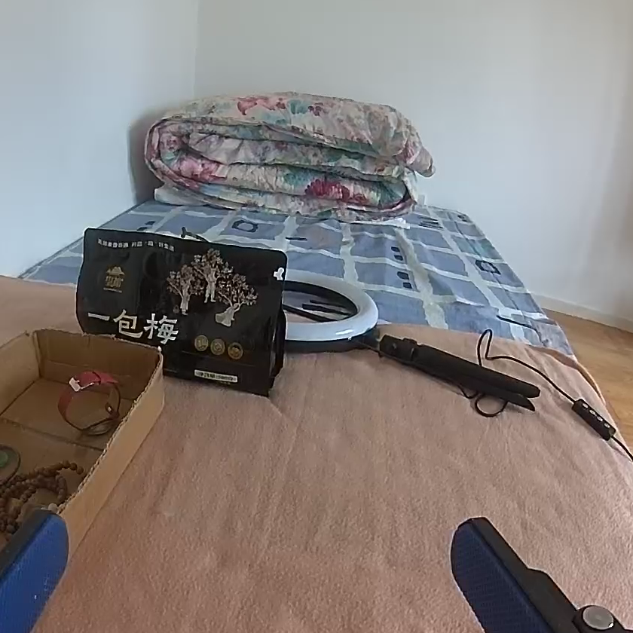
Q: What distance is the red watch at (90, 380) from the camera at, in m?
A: 0.39
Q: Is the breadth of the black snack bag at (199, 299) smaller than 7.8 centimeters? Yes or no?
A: No.
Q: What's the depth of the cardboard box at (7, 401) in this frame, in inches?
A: 17
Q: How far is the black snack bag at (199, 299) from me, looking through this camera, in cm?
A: 47
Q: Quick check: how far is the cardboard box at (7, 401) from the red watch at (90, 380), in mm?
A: 124
